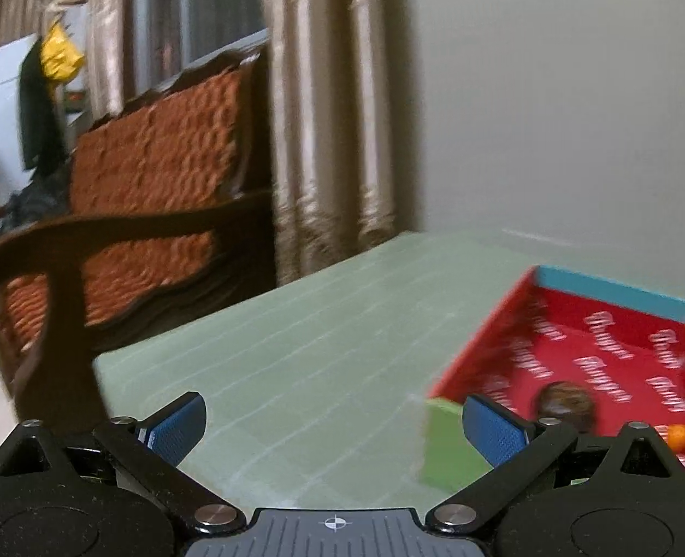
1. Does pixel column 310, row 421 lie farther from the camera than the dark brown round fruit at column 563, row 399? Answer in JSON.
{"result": true}
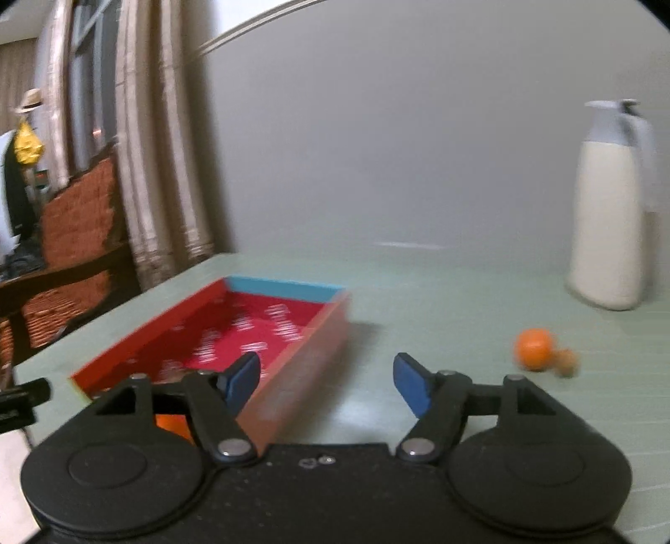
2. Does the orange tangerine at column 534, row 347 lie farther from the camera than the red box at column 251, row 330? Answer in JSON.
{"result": false}
